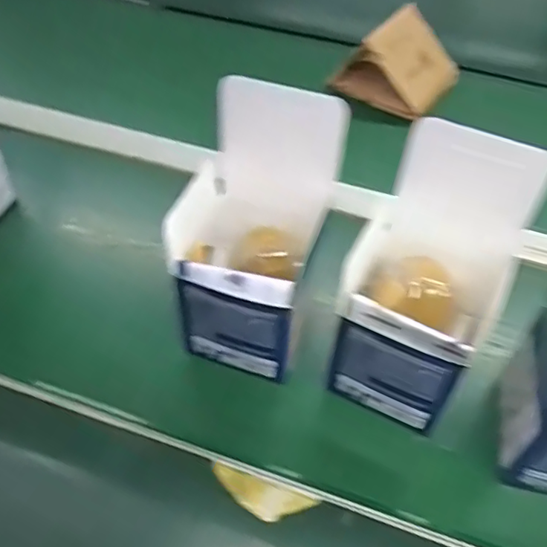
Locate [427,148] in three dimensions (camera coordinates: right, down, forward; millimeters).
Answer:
(91, -74, 337)

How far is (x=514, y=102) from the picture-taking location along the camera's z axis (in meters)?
0.636

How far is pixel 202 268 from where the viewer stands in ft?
1.210

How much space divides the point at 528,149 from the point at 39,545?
43.3cm

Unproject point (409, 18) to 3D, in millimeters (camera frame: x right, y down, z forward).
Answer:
(151, -283, 634)

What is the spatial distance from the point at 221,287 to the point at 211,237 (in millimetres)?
65

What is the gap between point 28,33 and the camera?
878 mm

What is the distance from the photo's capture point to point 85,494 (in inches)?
17.51

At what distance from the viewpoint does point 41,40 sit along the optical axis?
0.897m

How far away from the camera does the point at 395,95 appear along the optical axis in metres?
0.620

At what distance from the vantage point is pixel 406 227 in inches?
15.10

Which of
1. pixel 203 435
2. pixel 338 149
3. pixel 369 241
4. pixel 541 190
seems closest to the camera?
pixel 541 190

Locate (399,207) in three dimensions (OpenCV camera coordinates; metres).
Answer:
(0.083, -0.043, 0.377)

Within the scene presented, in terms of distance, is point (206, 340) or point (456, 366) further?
point (206, 340)

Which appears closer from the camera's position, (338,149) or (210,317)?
(338,149)

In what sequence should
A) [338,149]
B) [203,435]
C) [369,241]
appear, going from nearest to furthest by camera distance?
[338,149], [369,241], [203,435]

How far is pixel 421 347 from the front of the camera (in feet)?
1.121

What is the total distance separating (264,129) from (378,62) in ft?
1.000

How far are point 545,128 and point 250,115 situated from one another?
41.9cm

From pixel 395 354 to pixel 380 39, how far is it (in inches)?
15.73

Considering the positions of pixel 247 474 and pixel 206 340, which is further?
pixel 206 340

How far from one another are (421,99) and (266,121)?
1.075ft

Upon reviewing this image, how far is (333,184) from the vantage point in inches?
14.62
